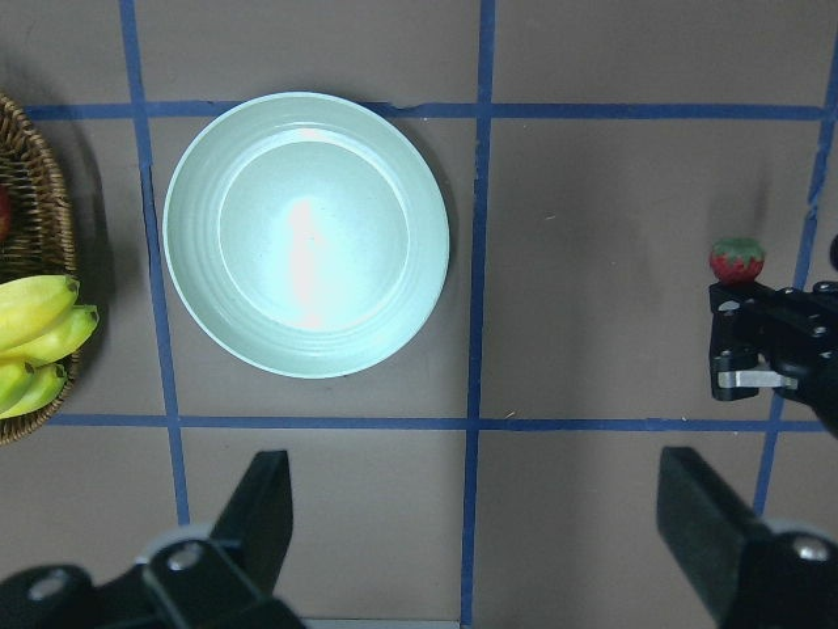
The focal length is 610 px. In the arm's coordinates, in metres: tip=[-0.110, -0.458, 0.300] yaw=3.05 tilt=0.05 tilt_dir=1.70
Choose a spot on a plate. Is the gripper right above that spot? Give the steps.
Plate: pixel (307, 222)
Spot straight below the gripper: (450, 265)
Offset right in the picture ≈ -0.101 m
Offset up in the picture ≈ 0.031 m
Picture right, in the arm's axes = (cos(yaw), sin(yaw)) = (cos(3.05), sin(3.05)) = (-0.996, 0.091)
Picture up, in the arm's axes = (-sin(yaw), cos(yaw)) = (-0.091, -0.996)
Move = offset right × picture right + offset up × picture up = -0.101 × (-0.996, 0.091) + 0.031 × (-0.091, -0.996) = (0.098, -0.040) m
Goal = tip + move = (-0.110, -0.458) + (0.098, -0.040) = (-0.012, -0.498) m
Length of the move = √(0.098² + (-0.040)²) = 0.106 m
Lined up (within 0.02 m)? 0.106 ≥ 0.02, so no
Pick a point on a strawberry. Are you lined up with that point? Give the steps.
Strawberry: pixel (737, 258)
Spot straight below the gripper: (450, 265)
Offset right in the picture ≈ 0.190 m
Offset up in the picture ≈ 0.006 m
Picture right, in the arm's axes = (cos(yaw), sin(yaw)) = (cos(3.05), sin(3.05)) = (-0.996, 0.091)
Picture up, in the arm's axes = (-sin(yaw), cos(yaw)) = (-0.091, -0.996)
Move = offset right × picture right + offset up × picture up = 0.190 × (-0.996, 0.091) + 0.006 × (-0.091, -0.996) = (-0.190, 0.011) m
Goal = tip + move = (-0.110, -0.458) + (-0.190, 0.011) = (-0.300, -0.447) m
Length of the move = √((-0.190)² + 0.011²) = 0.190 m
Lined up (within 0.02 m)? 0.190 ≥ 0.02, so no
